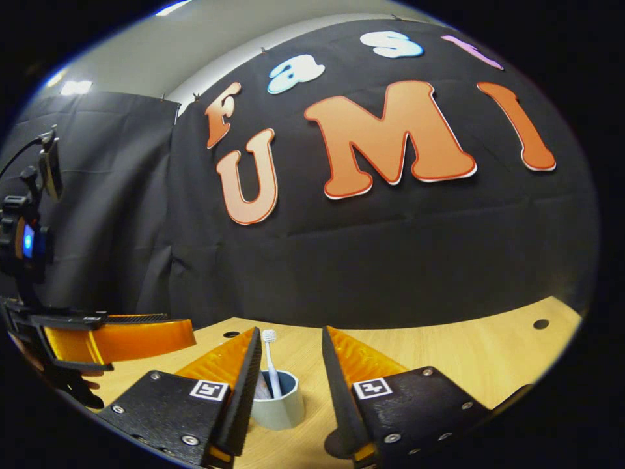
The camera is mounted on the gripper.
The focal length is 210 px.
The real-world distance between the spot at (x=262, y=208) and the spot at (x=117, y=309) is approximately eight hundred eighty-eight millimetres.
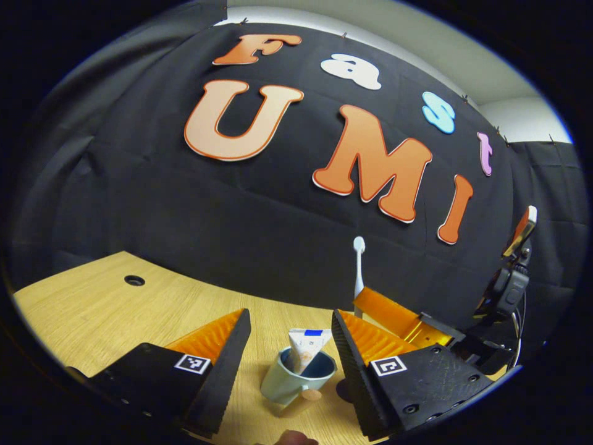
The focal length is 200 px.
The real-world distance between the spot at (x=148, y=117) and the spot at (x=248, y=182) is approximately four hundred thirty-four millimetres.
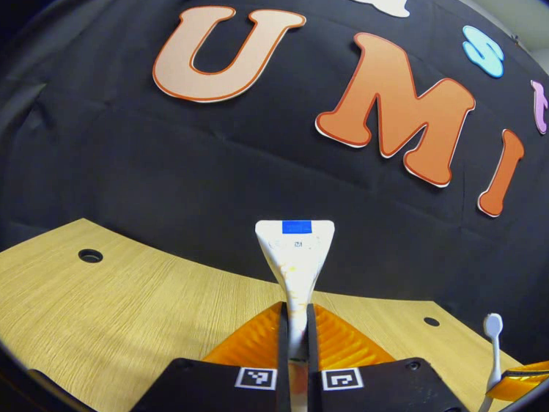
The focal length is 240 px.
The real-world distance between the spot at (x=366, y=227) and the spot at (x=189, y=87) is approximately five hundred twenty-eight millimetres.
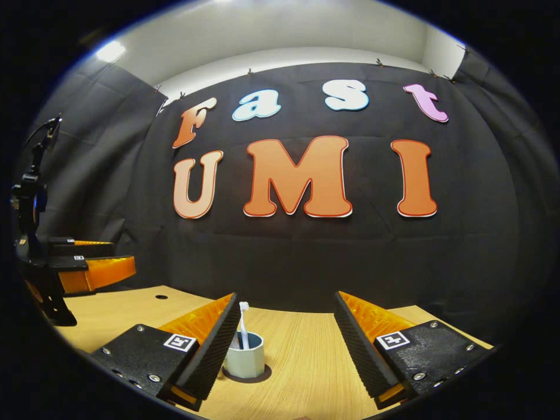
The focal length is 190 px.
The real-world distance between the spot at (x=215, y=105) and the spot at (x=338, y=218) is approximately eight hundred eighty millimetres.
